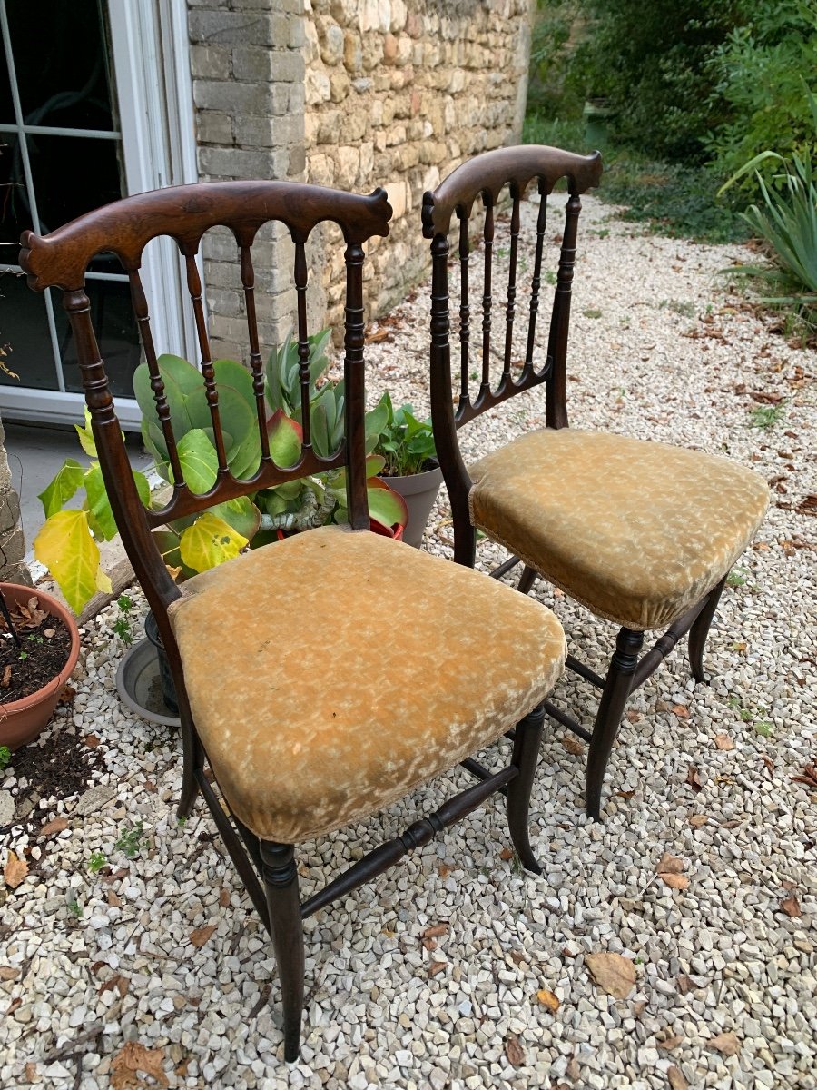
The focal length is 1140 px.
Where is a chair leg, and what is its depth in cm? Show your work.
Pixel: (285, 936)
Edges: (277, 845), (296, 1058)
Size in the image = sqrt((296 - 277)**2 + (1058 - 845)**2) = 214 px
Actual size ~ 23.1 cm
Distance = focal length * actual size / size in the image = 1140 * 23.1 / 214 = 123.1 cm
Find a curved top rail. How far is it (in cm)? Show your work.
Pixel: (192, 223)
Edges: (23, 250), (386, 197)
Size in the image = sqrt((386 - 23)**2 + (250 - 197)**2) = 367 px
Actual size ~ 40.5 cm
Distance = focal length * actual size / size in the image = 1140 * 40.5 / 367 = 125.8 cm
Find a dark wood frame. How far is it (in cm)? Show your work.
Pixel: (138, 522)
Edges: (178, 189), (295, 1058)
Size in the image = sqrt((295 - 178)**2 + (1058 - 189)**2) = 877 px
Actual size ~ 100.6 cm
Distance = focal length * actual size / size in the image = 1140 * 100.6 / 877 = 130.8 cm
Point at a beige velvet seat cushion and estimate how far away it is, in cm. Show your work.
Pixel: (350, 674)
Edges: (191, 703), (563, 634)
Size in the image = sqrt((563 - 191)**2 + (703 - 634)**2) = 378 px
Actual size ~ 41.0 cm
Distance = focal length * actual size / size in the image = 1140 * 41.0 / 378 = 123.7 cm
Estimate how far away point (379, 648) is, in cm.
124.7
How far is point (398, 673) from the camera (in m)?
1.219
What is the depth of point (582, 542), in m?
1.472
